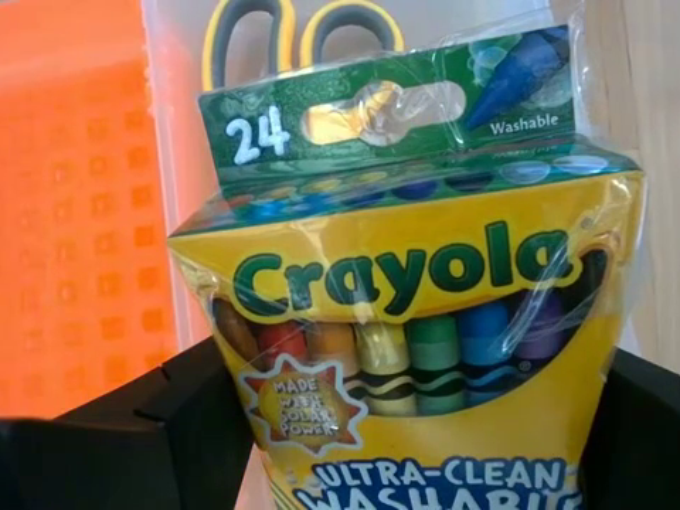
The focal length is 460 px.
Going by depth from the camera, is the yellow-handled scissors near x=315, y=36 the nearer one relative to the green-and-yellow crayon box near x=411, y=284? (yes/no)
no
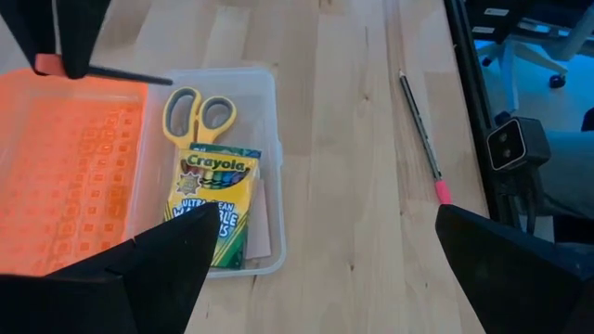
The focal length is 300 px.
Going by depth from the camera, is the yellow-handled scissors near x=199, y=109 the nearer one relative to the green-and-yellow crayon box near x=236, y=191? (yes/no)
no
